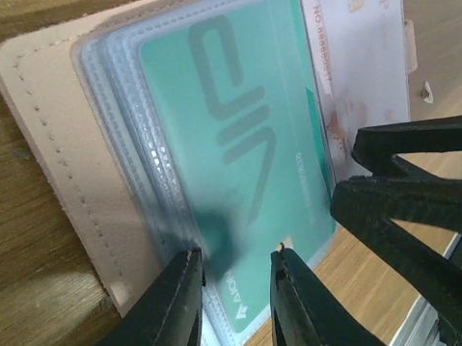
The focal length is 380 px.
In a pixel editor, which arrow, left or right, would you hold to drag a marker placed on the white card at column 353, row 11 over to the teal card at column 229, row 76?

Left.

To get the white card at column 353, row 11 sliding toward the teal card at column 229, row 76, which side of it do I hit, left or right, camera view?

Right.

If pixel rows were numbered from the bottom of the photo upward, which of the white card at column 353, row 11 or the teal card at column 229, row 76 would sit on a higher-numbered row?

The white card.

